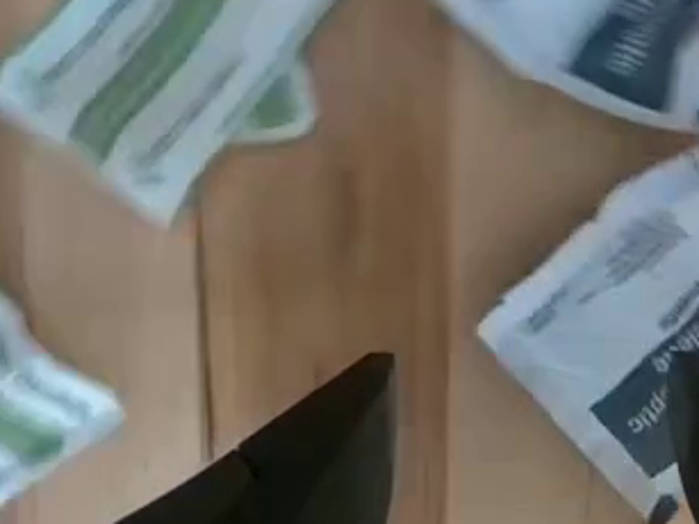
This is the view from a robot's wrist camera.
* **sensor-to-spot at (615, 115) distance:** 124 mm.
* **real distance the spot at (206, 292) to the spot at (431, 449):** 49 mm.
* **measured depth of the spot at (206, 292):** 133 mm.
